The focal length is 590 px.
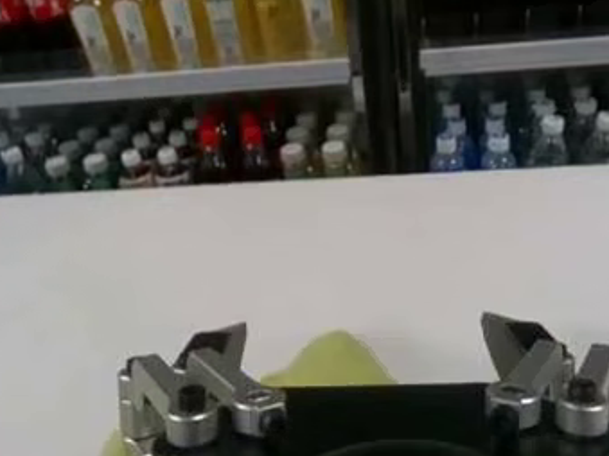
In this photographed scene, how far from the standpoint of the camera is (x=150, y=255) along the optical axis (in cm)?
37.1

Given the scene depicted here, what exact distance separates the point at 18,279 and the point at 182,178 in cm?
66.4

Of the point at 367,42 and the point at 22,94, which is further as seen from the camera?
the point at 22,94

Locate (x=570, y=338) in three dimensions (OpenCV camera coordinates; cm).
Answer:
(12.2, 5.1, 26.4)

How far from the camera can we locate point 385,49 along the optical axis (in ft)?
2.534

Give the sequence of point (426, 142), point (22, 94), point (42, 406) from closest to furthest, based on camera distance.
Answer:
point (42, 406)
point (426, 142)
point (22, 94)

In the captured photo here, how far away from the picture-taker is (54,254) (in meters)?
0.390

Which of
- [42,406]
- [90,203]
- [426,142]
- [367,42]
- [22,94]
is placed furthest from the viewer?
[22,94]

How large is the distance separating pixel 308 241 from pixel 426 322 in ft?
0.321

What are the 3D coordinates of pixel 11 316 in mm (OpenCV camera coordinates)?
(-162, 49, 344)

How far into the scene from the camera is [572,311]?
278mm

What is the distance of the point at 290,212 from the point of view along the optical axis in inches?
15.24

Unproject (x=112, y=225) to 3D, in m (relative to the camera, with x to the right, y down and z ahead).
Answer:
(-0.128, -0.002, 0.408)

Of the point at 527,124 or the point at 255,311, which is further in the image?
the point at 527,124

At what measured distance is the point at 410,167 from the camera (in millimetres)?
861

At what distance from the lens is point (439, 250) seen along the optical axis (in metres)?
0.332

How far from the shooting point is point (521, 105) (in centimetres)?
100.9

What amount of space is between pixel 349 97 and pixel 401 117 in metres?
0.304

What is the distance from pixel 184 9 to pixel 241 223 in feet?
2.014

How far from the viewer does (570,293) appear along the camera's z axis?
11.29 inches

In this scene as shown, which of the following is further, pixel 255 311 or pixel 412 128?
pixel 412 128

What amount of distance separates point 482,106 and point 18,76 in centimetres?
79.0
